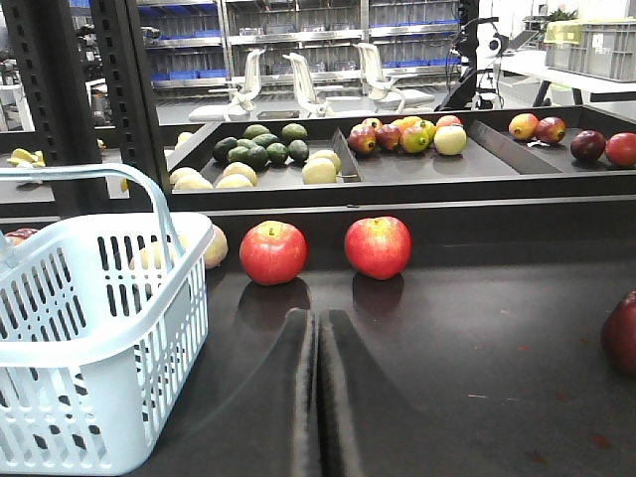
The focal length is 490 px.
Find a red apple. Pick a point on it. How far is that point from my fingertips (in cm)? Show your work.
Where the fingertips would meet: at (315, 346), depth ≈ 12.0 cm
Red apple: at (272, 252), depth ≈ 68.0 cm
Ahead = object depth − fingertip depth = 68.0 − 12.0 = 56.0 cm
Right of the fingertips ≈ -5.8 cm
Down from the fingertips ≈ 1.0 cm
Total distance = √(ahead² + right² + down²) = √(56.0² + (-5.8)² + 1.0²) = 56.3 cm
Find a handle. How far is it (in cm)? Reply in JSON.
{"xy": [155, 194], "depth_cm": 42.7}
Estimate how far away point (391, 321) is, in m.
0.62
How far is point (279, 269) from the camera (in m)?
0.69
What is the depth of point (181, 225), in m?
0.58
